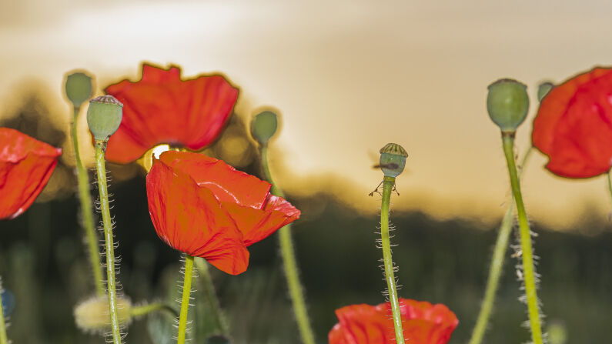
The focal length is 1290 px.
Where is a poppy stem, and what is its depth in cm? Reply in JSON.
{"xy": [536, 328], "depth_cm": 39.3}
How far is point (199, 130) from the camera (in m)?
0.548
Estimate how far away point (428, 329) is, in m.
0.478
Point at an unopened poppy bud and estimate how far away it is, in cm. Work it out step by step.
Pixel: (100, 313)
Edge pixels: (75, 318), (130, 308)
Apparent size = √((130 − 75)² + (318 − 308)²) = 56 px
Actual size ≈ 2.3 cm
Distance = focal length × actual size / apparent size = 1290 × 2.3 / 56 = 53.0 cm
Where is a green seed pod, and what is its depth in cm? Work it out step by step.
Pixel: (507, 103)
Edge pixels: (505, 78), (510, 131)
Apparent size = √((510 − 505)² + (131 − 78)²) = 53 px
Actual size ≈ 1.7 cm
Distance = focal length × actual size / apparent size = 1290 × 1.7 / 53 = 41.4 cm
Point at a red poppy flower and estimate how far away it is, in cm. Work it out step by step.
Pixel: (212, 208)
Edge pixels: (147, 182), (272, 232)
Apparent size = √((272 − 147)² + (232 − 182)²) = 135 px
Actual size ≈ 4.5 cm
Distance = focal length × actual size / apparent size = 1290 × 4.5 / 135 = 43.0 cm
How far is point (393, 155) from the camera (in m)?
0.410
